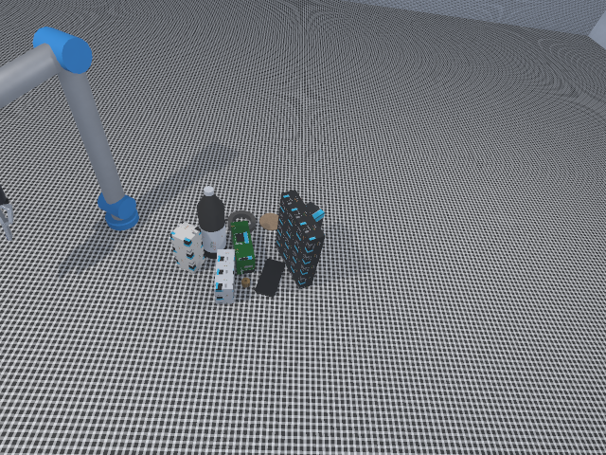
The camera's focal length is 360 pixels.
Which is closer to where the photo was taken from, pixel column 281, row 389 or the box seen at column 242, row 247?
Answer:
pixel column 281, row 389
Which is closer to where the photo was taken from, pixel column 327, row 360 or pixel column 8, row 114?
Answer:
pixel column 327, row 360
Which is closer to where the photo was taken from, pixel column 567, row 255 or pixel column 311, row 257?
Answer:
pixel column 311, row 257
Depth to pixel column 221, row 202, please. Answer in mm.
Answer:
1157
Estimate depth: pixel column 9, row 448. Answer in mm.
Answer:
876
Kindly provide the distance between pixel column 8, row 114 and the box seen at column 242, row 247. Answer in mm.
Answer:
1414
